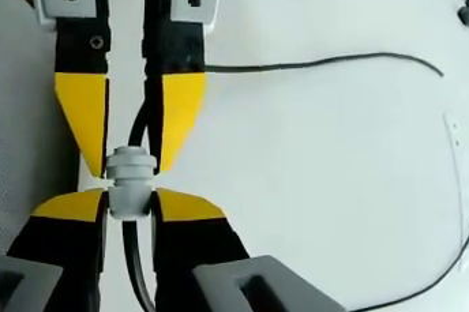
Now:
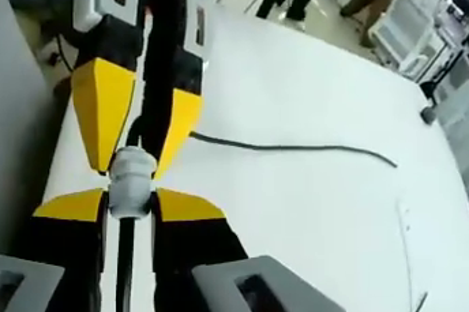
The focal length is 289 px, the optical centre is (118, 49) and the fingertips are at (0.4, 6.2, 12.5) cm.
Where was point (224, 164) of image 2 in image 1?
[262, 92]
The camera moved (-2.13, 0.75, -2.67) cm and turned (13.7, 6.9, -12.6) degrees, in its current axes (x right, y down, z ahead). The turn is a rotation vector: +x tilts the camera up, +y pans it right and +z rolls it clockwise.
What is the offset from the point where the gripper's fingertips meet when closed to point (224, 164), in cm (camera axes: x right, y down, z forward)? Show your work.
In image 1: (262, 92)
Lens distortion: too large to triangulate
Depth by eye ≈ 30.4 cm
Right of the camera ≈ 12.4 cm
Down from the camera ≈ 13.4 cm
Offset = (right, down, depth) - fingertips = (12.4, 13.4, 30.4) - (0.4, 6.2, 12.5) = (12.0, 7.2, 17.9) cm
Between the fingers? no
